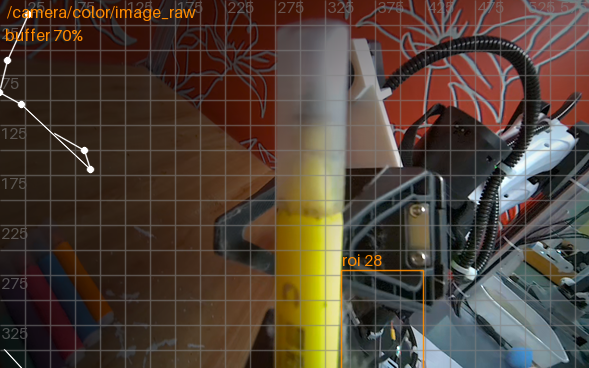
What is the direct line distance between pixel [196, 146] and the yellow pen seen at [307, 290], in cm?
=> ~60.2 cm
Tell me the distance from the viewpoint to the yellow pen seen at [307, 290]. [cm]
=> ~6.0 cm
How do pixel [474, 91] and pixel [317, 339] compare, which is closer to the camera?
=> Pixel [317, 339]
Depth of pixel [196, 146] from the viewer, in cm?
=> ~61.3 cm
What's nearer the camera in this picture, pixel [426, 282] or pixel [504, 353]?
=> Pixel [426, 282]
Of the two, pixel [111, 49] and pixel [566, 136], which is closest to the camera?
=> Pixel [566, 136]
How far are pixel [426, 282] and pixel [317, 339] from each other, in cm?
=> ~9.7 cm
